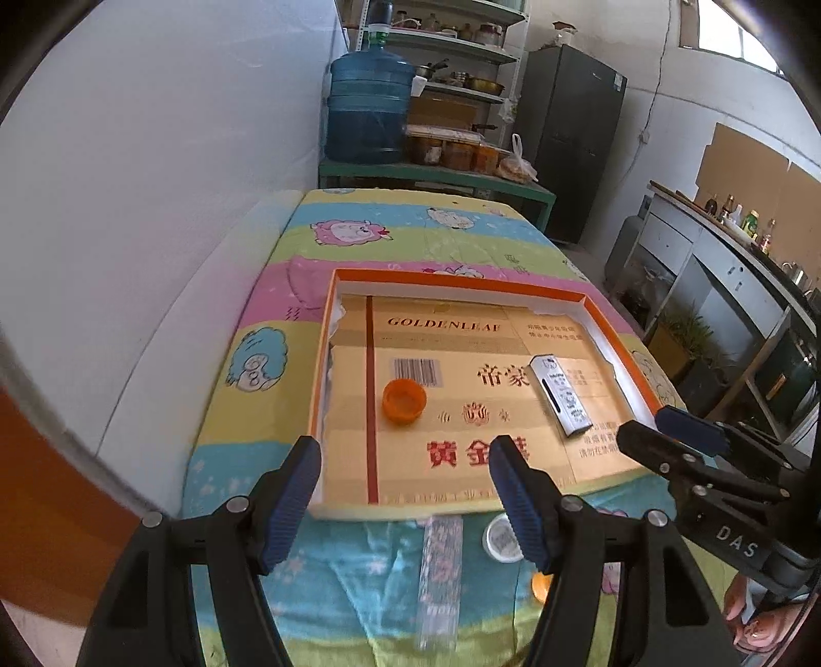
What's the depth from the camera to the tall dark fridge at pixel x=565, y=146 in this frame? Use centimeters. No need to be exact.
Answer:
I'd say 149 cm.
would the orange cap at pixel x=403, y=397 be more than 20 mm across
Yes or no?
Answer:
Yes
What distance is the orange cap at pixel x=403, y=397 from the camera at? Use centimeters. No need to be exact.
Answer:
Somewhere near 22 cm.
